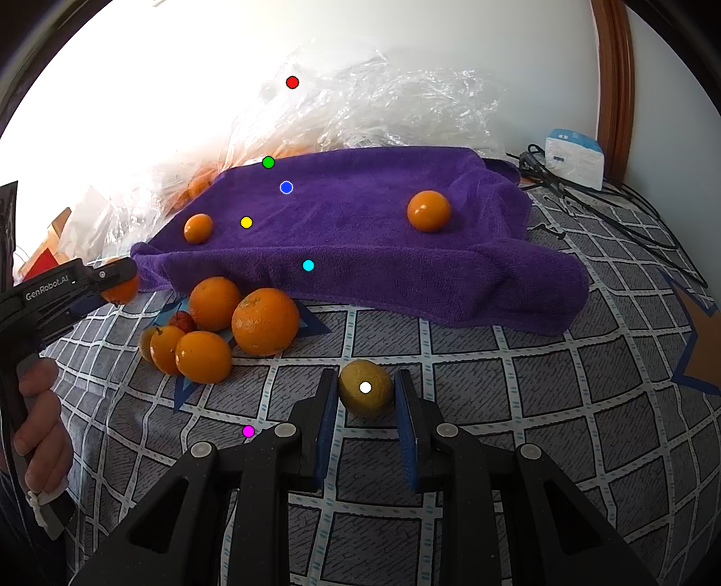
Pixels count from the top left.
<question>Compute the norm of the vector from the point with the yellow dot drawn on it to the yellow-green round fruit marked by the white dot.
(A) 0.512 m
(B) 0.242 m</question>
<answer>B</answer>
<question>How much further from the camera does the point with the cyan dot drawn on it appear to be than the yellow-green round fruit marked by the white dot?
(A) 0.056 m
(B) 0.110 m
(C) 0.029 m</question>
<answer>A</answer>
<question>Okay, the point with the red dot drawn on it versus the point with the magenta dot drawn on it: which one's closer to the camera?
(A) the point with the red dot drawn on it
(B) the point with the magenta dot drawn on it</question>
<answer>B</answer>
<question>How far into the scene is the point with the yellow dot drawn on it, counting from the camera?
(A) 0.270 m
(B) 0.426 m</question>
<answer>A</answer>
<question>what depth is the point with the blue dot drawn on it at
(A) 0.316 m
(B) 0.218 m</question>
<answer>A</answer>
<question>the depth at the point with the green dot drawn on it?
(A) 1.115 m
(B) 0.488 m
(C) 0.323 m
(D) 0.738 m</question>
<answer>C</answer>
